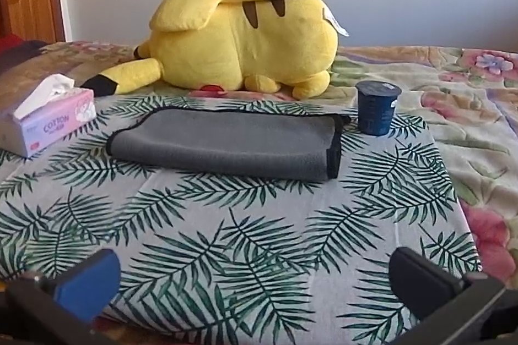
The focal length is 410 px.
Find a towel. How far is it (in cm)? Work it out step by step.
Position in the image: (227, 144)
Endpoints: (108, 138), (341, 149)
Size in the image = √((341 − 108)² + (149 − 138)²) = 233 px
Physical size ≈ 29.7 cm
Distance = focal length × physical size ÷ size in the image = 410 × 29.7 ÷ 233 = 52.3 cm
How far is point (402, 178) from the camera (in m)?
0.48
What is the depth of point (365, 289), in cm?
32.2
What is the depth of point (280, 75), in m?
0.79
